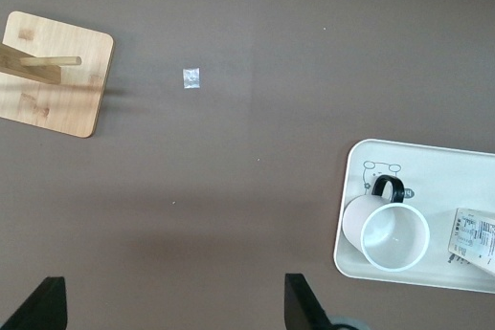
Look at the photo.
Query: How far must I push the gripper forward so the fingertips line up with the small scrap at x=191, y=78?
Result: That'd be 413 mm.
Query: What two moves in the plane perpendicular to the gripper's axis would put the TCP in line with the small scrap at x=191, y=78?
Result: Move 4 mm left and 125 mm up.
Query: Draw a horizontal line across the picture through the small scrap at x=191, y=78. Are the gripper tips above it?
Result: No.
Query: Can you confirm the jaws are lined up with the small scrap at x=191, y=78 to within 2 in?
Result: no
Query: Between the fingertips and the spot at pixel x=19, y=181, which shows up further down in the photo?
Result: The fingertips are further down in the photo.
